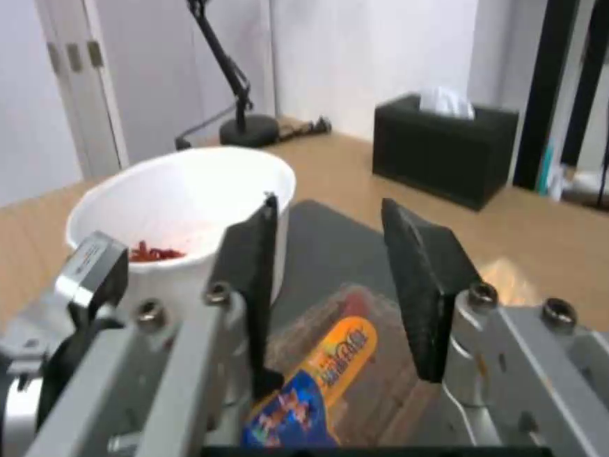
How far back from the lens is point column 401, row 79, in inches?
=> 26.8 inches
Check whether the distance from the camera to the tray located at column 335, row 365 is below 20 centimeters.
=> nope
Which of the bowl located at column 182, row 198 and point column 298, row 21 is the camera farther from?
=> point column 298, row 21
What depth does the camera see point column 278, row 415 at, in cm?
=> 23.1 centimeters
